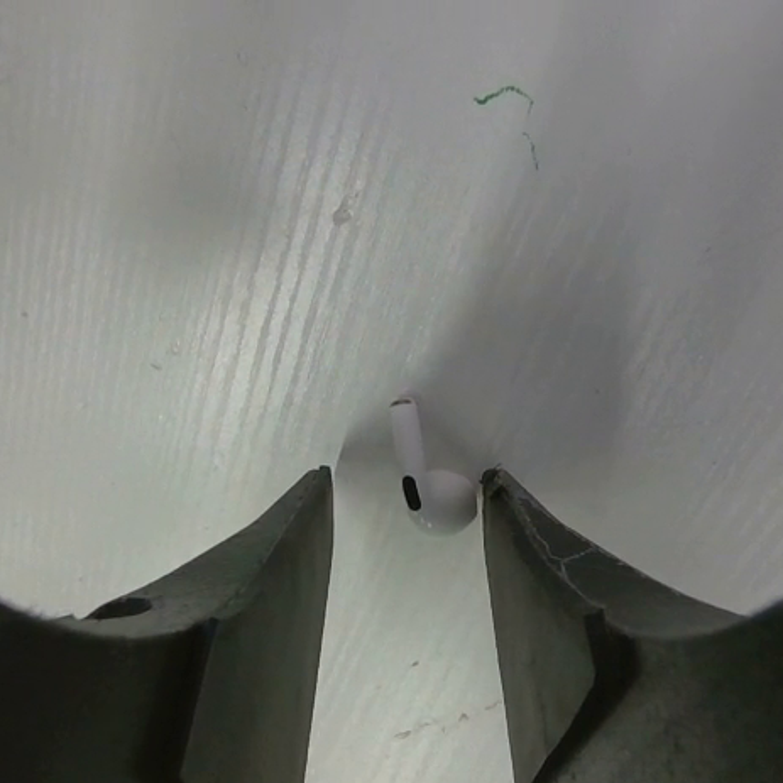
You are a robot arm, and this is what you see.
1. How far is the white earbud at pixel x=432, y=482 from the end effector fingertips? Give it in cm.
Looks like 0.6 cm.
